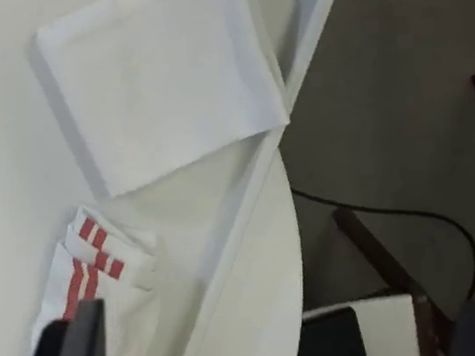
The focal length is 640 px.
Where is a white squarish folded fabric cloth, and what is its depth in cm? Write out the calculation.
Pixel: (164, 76)
Edges: (57, 120), (260, 29)
Apparent size = √((260 − 57)² + (120 − 29)²) = 222 px
Physical size ≈ 17.8 cm
Depth = focal length × physical size ÷ apparent size = 640 × 17.8 ÷ 222 = 51.3 cm
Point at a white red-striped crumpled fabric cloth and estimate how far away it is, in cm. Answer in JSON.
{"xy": [128, 303], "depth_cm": 55.9}
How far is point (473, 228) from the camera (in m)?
1.482
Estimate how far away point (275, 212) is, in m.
0.567
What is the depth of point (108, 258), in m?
0.532
